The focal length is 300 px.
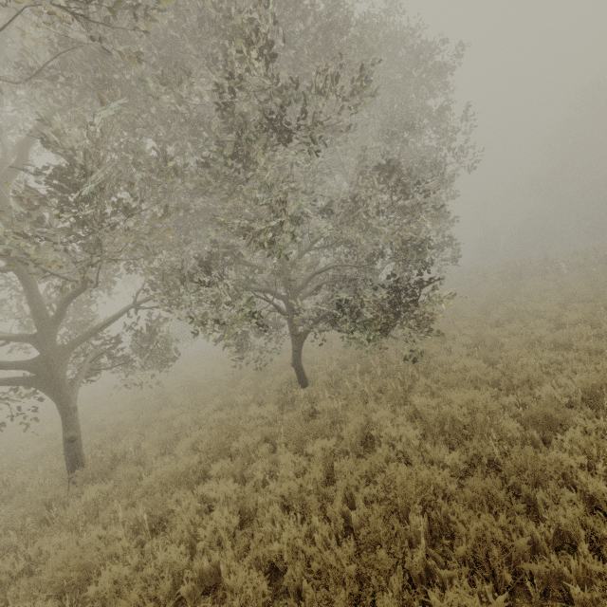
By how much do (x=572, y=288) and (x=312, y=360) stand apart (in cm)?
1332

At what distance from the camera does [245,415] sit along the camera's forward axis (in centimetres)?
923

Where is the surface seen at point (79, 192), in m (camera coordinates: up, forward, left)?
(1.61, 4.38, 3.23)

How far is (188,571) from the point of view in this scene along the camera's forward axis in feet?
12.7

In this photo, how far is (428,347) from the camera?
11.0m

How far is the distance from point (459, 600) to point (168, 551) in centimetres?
351

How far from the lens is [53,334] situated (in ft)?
24.3

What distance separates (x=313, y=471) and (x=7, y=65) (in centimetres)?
1283

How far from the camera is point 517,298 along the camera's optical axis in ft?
52.3

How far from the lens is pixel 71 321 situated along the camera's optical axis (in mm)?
11617

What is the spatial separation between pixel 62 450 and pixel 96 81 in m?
9.70

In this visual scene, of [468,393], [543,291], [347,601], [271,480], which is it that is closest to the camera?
[347,601]

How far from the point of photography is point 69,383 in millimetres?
7562

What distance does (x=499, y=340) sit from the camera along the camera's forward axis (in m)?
9.98

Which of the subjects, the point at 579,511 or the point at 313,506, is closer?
the point at 579,511

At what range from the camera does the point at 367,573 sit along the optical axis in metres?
3.36

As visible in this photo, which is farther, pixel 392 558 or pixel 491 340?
pixel 491 340

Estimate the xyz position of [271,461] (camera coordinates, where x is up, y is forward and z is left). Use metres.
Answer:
(-3.23, 6.21, 0.65)

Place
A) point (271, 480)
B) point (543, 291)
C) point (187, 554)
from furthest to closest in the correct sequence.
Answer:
point (543, 291), point (271, 480), point (187, 554)

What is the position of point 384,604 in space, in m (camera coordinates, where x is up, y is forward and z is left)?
(-2.81, 2.83, -0.76)

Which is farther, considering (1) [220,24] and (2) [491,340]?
(2) [491,340]
